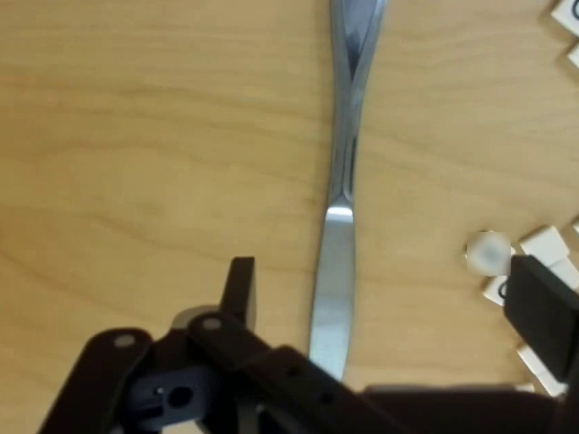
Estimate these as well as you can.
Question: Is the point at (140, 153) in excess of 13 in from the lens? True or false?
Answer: False.

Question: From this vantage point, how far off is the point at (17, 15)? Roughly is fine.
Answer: 9 in.

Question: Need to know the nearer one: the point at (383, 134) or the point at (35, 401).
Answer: The point at (383, 134).

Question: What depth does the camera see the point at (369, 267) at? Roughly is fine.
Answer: 10 in.

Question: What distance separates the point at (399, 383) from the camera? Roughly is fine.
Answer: 11 in.

